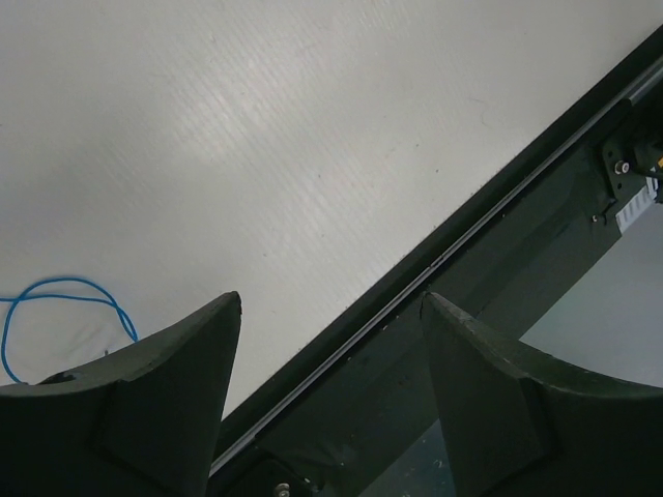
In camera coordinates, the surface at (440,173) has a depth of 33.2 cm.
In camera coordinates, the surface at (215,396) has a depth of 12.0 cm.
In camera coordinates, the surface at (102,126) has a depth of 23.2 cm.
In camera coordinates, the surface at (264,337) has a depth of 30.7 cm.
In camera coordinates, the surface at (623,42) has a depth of 37.5 cm.
